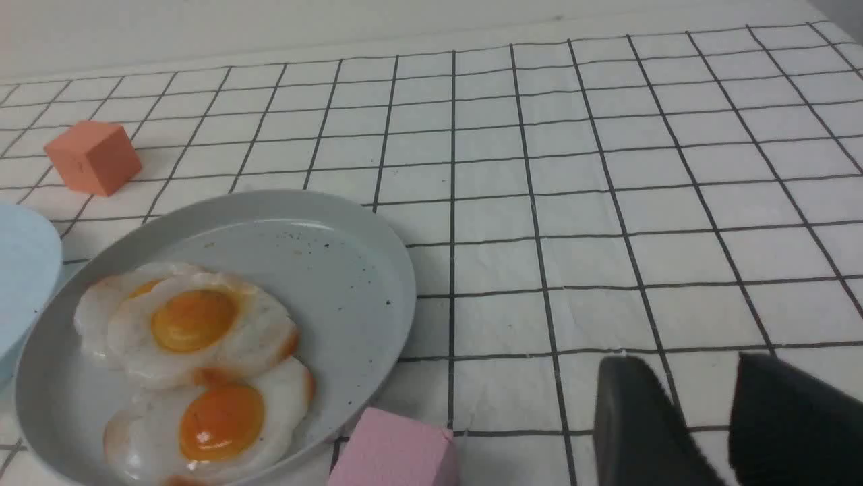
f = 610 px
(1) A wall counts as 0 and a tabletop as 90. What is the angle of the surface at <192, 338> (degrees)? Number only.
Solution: 66
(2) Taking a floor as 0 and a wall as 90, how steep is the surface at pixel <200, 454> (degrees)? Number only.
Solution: 20
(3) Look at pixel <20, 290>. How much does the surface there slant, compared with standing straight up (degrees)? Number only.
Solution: 89
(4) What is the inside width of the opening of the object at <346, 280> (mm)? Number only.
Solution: 174
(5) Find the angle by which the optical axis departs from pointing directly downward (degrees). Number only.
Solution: 48
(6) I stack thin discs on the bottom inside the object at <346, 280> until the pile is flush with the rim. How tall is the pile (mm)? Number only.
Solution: 16
